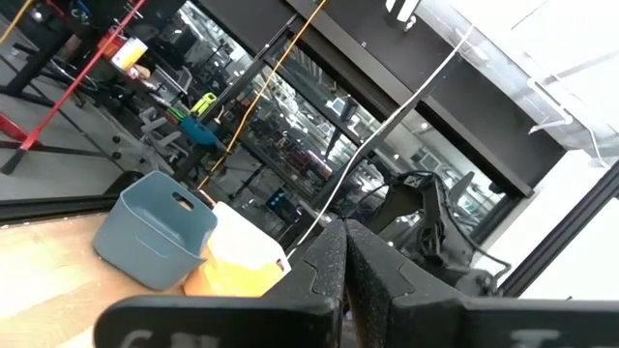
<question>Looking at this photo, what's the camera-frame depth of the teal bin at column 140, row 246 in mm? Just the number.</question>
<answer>402</answer>
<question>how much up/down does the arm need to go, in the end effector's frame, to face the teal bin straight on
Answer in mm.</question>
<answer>down 167</answer>
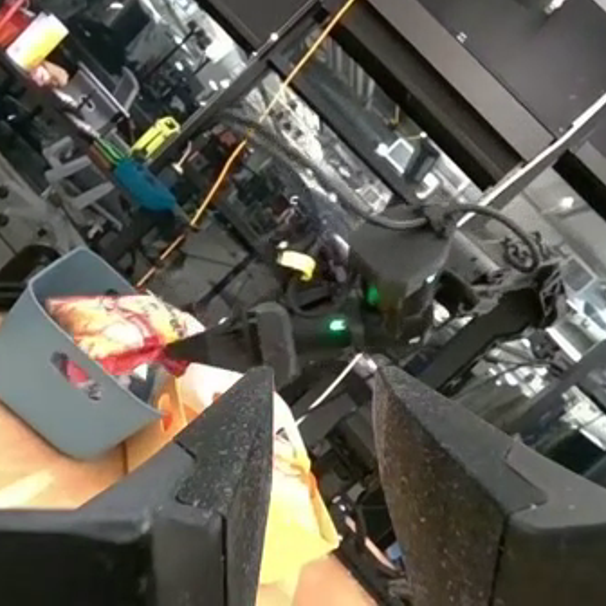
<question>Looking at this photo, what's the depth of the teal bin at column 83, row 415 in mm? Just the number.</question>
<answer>438</answer>
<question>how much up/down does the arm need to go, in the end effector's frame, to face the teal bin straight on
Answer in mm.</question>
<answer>down 185</answer>
